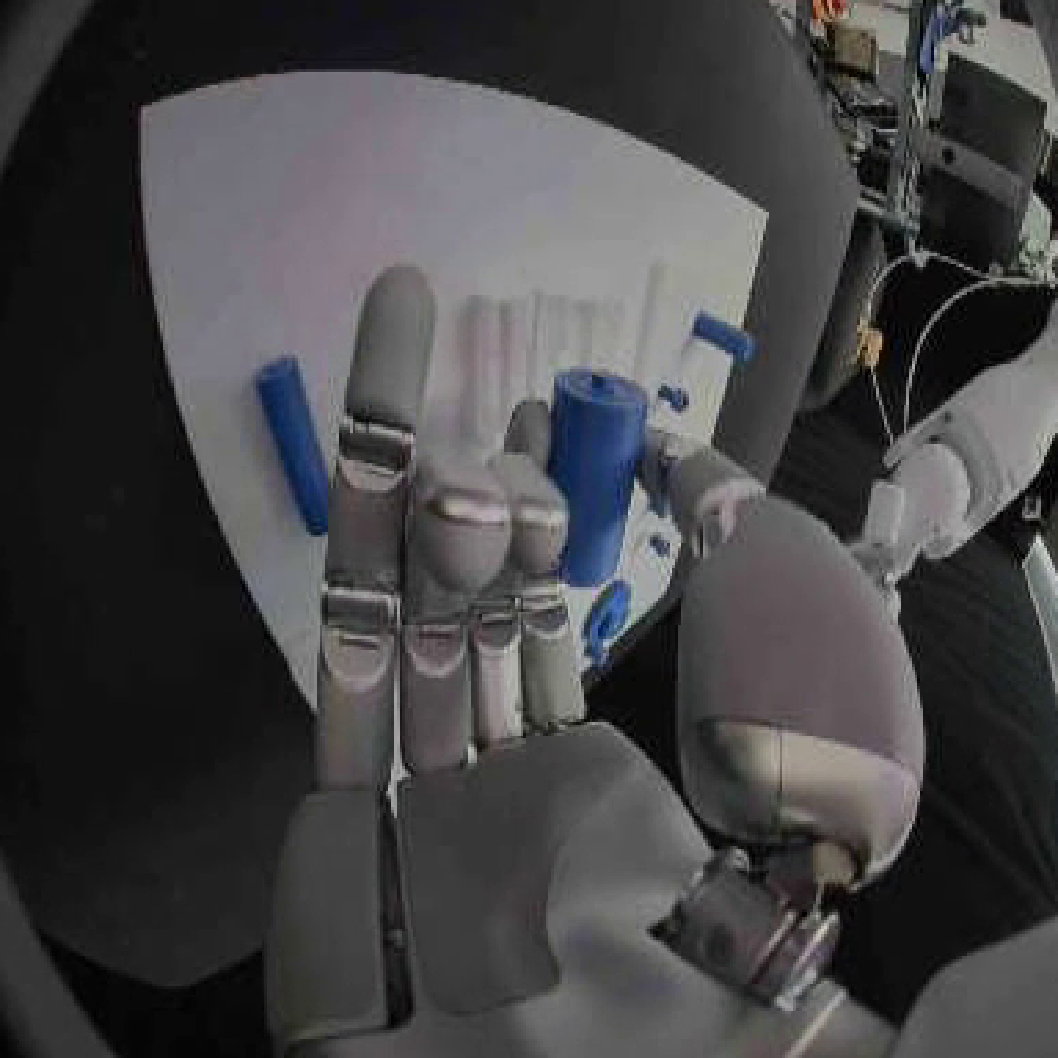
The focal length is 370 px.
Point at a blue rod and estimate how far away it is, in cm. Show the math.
Position in the image: (296, 442)
Opposite edges: (273, 362), (318, 536)
Size in the image = sqrt((318 - 273)^2 + (536 - 362)^2) = 180 px
Real size: about 5.0 cm
Distance = focal length * real size / size in the image = 370 * 5.0 / 180 = 10.3 cm
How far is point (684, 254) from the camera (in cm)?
20.3
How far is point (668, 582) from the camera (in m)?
0.480
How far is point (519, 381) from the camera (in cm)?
16.3
